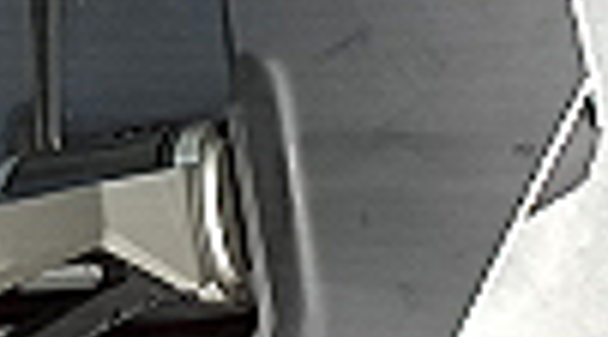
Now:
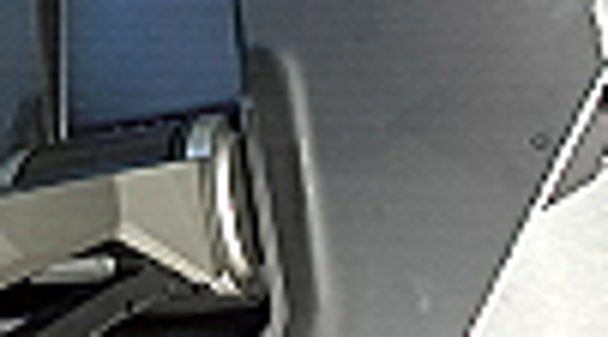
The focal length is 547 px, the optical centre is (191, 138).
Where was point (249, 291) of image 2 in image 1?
[238, 298]
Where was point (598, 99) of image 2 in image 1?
[580, 109]
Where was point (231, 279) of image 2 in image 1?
[219, 287]
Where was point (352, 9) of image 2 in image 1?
[338, 13]
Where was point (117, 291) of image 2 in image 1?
[98, 296]
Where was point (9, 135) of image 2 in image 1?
out of view
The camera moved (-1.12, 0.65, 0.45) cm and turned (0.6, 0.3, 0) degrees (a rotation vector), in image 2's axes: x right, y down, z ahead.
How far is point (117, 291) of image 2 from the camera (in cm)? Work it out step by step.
Same point in image 1: (98, 296)
Lens distortion: small
With the camera's turn undone = (98, 296) rotated by (-0.6, -0.3, 0) degrees = (95, 302)
Disparity in x = 95 − 117 = -22 px
Pixels from centre = 95 − 191 = -96 px
Depth = (focal length × move right − pixels from centre × move ahead) ÷ disparity = (547 × (-1.12) − (-96) × 0.45) ÷ (-22) = (-612.64 − (-43.2)) ÷ (-22) = -569.44 ÷ (-22) = 25.9 cm
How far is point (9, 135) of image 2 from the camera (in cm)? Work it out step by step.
Same point in image 1: out of view, so can't triangulate
Estimated depth ≈ 51.5 cm
